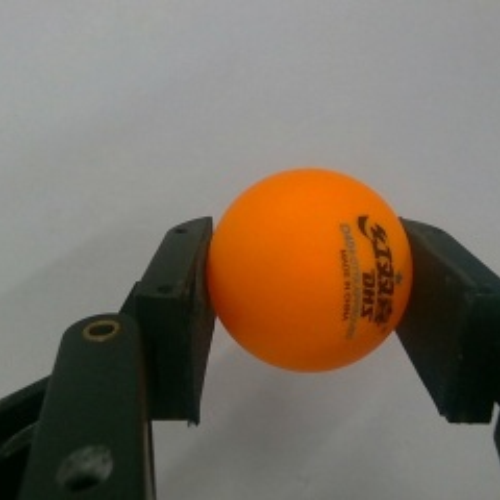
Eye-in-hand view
Prompt: Does a 2 cm opening suffice to grasp the orange ball across its width? True or false?
Response: false

Prompt: What is the distance between the camera and the orange ball, in cm?
Response: 8.2 cm

